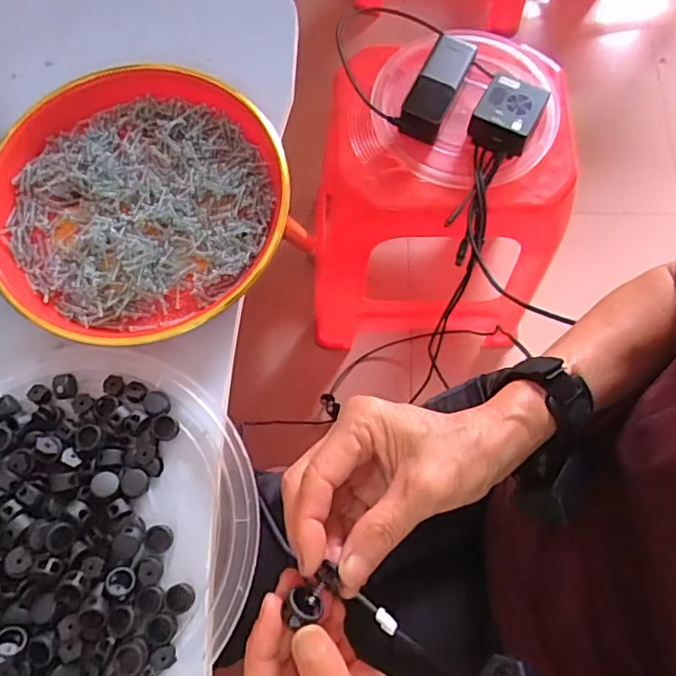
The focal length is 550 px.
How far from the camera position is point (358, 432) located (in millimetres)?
262

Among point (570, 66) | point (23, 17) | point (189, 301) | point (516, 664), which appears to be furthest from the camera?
point (570, 66)

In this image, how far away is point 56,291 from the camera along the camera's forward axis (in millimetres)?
396

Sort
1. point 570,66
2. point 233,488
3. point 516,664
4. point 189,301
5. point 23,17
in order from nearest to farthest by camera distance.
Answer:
point 516,664
point 233,488
point 189,301
point 23,17
point 570,66

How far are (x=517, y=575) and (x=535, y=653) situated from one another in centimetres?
5.9

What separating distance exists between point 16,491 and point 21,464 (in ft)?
0.06

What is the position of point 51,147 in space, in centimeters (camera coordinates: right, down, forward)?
(-22.4, -14.8, 42.8)

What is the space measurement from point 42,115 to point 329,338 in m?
0.72

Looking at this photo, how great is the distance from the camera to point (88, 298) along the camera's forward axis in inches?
15.37

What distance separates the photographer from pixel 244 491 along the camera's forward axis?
0.35 meters

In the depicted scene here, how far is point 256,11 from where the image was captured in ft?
1.81

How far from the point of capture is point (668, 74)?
4.493 ft

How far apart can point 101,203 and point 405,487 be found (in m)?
0.31

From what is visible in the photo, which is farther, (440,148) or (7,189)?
(440,148)

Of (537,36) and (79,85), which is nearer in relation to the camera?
(79,85)

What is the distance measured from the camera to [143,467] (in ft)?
1.18

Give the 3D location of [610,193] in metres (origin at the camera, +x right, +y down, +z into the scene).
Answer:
(0.744, -0.395, 1.500)

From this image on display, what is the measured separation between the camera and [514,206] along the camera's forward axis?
0.69m

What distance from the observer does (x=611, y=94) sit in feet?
4.53

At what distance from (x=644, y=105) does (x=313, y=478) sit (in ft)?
5.07

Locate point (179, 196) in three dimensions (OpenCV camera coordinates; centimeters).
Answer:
(-11.9, -10.7, 41.4)

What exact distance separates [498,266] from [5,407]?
2.154 ft
